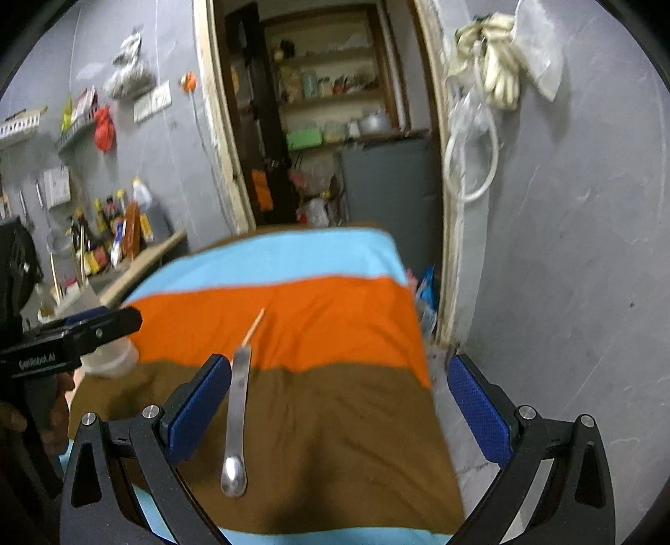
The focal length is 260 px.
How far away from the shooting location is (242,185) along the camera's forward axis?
30.56 inches

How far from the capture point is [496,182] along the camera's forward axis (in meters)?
0.65

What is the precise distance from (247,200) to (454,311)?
914 millimetres

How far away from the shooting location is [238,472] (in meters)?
0.15

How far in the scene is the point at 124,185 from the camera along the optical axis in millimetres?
689

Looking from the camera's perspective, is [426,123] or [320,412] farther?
[426,123]

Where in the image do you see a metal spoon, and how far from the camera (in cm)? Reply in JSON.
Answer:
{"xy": [235, 435], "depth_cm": 17.6}

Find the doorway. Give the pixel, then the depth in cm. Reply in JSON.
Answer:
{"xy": [325, 126], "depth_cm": 175.7}

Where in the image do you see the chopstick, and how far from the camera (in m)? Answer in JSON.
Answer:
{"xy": [254, 327], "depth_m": 0.298}

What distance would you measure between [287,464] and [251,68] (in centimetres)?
182.3

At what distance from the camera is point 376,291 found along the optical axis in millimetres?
333

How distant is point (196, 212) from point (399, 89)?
160.2 centimetres

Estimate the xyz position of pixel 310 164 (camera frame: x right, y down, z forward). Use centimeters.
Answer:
(-21.2, -94.2, 190.5)

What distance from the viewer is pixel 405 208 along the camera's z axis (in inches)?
45.41

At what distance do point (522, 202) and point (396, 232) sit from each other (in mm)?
712

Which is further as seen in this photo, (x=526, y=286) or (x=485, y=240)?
(x=485, y=240)

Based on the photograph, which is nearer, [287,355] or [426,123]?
[287,355]

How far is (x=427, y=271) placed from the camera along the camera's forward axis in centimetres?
129.9

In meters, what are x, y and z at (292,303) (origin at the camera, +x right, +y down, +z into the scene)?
(-0.057, 0.027, 0.332)

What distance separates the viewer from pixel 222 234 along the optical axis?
82.3cm
